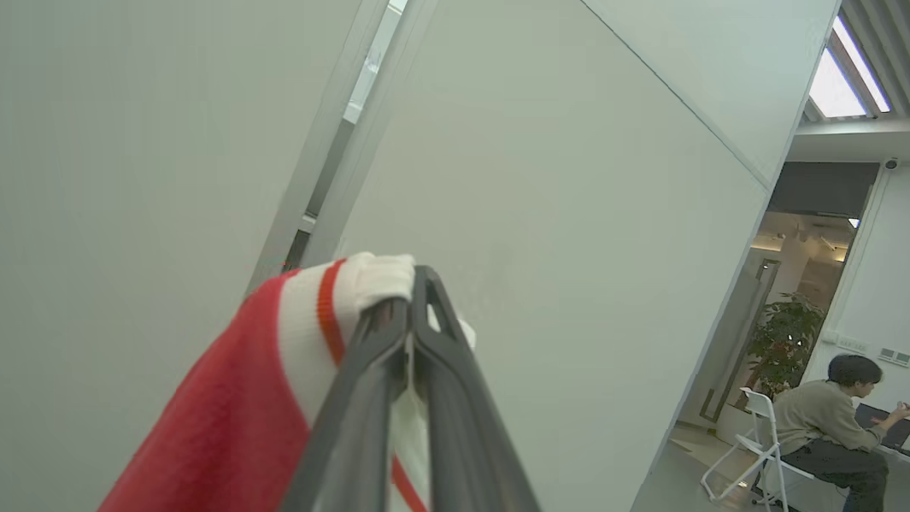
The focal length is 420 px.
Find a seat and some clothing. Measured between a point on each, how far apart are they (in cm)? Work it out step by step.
Seat: at (768, 450), depth ~ 218.7 cm
Clothing: at (814, 408), depth ~ 211.6 cm
Offset across the image ~ 32.0 cm
Depth offset = 218.7 - 211.6 = 7.1 cm
Distance = sqrt(offset across the image**2 + depth offset**2) = sqrt(32.0**2 + 7.1**2) = 32.8 cm
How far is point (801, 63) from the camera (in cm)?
99.3
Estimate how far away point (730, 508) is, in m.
2.29
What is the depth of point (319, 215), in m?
0.56
